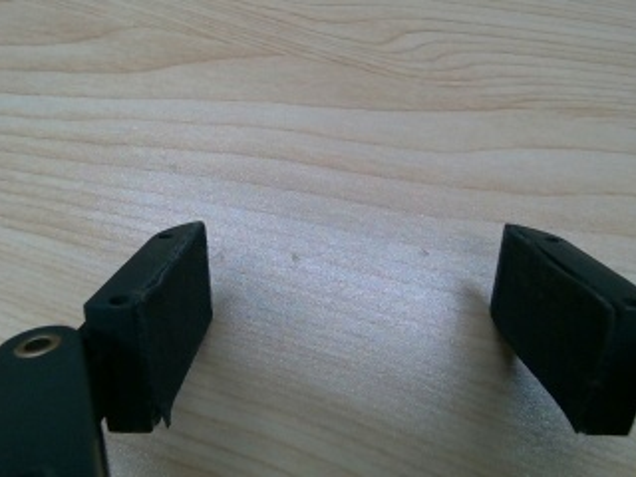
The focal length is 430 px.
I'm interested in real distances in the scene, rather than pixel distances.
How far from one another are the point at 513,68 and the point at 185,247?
0.125 m

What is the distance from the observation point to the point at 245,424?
3.62 inches

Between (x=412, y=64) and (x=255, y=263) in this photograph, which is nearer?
(x=255, y=263)

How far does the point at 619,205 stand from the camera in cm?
11.8

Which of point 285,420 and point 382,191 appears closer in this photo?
point 285,420

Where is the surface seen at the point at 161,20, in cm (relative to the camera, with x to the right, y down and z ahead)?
(-5.7, -7.9, 15.5)

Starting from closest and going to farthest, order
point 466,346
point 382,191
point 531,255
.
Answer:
1. point 531,255
2. point 466,346
3. point 382,191

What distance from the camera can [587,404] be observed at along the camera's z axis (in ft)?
0.215

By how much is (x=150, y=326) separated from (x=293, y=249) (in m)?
0.051

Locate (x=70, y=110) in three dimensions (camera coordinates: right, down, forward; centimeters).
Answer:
(-7.8, -4.0, 13.5)

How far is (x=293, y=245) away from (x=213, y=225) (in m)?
0.022

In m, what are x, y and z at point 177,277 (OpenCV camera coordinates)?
(-0.025, 0.007, 0.076)

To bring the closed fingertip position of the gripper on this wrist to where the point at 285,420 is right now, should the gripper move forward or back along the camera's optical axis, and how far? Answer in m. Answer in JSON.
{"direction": "back", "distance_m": 0.020}

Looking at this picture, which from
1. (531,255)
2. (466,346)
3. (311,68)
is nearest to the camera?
(531,255)

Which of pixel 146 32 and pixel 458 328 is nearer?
pixel 458 328

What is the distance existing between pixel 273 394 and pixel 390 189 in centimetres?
6.2

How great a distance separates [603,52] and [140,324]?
0.554ft

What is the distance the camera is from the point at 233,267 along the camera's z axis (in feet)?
0.359

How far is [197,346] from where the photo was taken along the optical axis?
3.31 inches

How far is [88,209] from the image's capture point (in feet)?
0.385

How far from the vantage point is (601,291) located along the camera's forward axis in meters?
0.064

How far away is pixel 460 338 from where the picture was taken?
101 mm

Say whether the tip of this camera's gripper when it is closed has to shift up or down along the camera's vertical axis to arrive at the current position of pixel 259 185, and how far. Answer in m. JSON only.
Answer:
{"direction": "up", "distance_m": 0.023}

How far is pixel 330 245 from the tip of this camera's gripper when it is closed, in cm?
0.9

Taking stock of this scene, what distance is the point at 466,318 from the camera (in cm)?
10.3

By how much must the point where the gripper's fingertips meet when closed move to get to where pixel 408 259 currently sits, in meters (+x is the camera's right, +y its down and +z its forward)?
(0.015, -0.003, -0.002)
